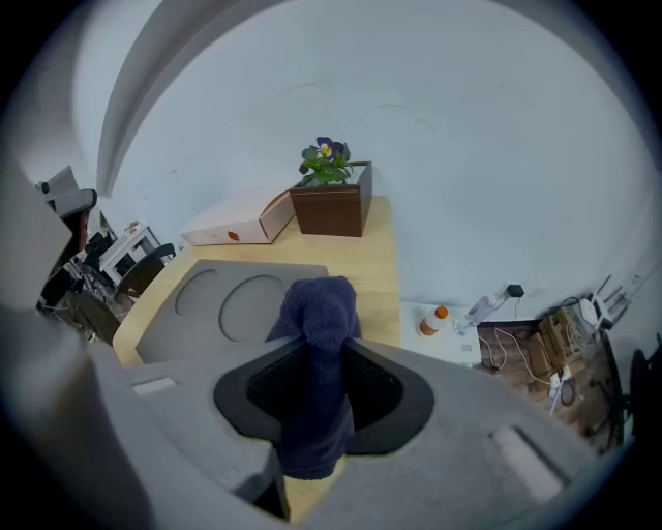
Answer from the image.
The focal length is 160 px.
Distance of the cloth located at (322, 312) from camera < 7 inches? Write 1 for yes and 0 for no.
1
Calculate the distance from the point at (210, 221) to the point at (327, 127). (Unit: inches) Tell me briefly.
Best guess: 14.7 inches.
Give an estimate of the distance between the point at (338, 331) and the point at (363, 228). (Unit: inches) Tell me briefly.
I'd say 9.4 inches.
